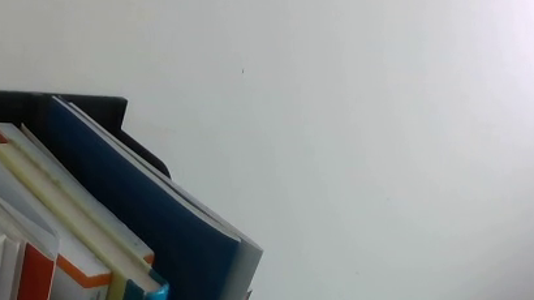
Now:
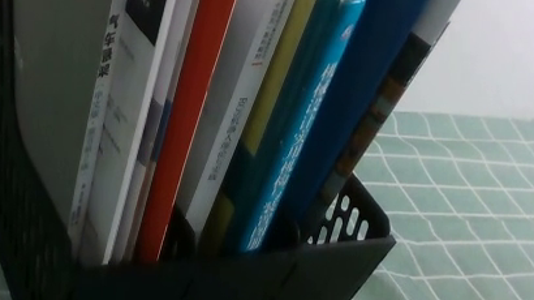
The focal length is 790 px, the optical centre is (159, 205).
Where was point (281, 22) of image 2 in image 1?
out of view
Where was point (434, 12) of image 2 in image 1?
[233, 289]
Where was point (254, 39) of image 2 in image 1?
out of view
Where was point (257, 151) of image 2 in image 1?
out of view
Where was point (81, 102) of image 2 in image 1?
out of view
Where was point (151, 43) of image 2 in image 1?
out of view
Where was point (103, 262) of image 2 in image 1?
out of view
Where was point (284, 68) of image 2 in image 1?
out of view
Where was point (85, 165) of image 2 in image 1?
out of view
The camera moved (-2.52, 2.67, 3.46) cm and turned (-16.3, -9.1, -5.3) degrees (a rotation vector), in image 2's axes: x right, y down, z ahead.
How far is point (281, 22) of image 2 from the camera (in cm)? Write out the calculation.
Same point in image 1: out of view, so can't triangulate
Depth by eye ~ 39.8 cm
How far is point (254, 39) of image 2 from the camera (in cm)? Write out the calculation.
Same point in image 1: out of view, so can't triangulate
Depth by eye ~ 40.0 cm
